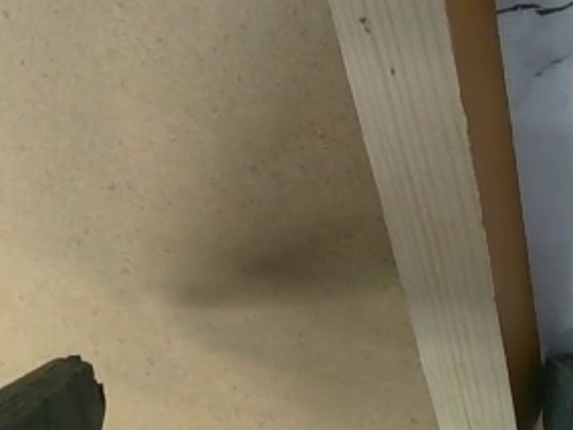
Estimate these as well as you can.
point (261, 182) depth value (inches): 5.8
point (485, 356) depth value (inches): 5.0
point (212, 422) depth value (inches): 7.9
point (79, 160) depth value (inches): 6.4
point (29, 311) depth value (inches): 8.0
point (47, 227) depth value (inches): 7.1
